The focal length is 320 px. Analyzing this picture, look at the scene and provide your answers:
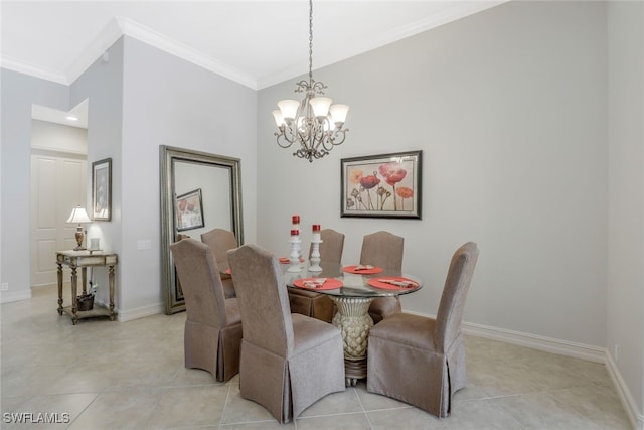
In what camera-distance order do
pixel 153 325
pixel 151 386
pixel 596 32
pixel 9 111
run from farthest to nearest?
pixel 9 111
pixel 153 325
pixel 596 32
pixel 151 386

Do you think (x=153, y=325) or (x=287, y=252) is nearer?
(x=153, y=325)

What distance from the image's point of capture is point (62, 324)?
139 inches

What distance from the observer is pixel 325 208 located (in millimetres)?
4418

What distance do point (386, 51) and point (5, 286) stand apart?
599 centimetres

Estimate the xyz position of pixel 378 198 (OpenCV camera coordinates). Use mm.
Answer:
(696, -197, 3885)

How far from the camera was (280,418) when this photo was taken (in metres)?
1.86

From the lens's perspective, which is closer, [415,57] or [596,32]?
[596,32]

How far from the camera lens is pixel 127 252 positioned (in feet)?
12.1

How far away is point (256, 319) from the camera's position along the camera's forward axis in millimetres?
1971

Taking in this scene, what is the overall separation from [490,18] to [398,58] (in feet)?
3.23

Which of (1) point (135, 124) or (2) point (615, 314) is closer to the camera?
(2) point (615, 314)

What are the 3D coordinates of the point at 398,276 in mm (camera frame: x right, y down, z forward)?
(625, 498, 2574)

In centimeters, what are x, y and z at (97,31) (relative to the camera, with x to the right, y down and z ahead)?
(-267, -217, 376)

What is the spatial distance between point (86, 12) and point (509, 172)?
185 inches

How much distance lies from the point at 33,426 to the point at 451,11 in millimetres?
4793

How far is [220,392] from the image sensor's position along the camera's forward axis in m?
2.21

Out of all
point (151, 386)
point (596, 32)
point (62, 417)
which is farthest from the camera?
point (596, 32)

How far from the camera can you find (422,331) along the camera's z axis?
2.08 meters

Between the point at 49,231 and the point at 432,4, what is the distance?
6.60 meters

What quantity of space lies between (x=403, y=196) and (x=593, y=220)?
171 cm

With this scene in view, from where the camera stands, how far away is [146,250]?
152 inches

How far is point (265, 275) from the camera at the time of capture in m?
1.83
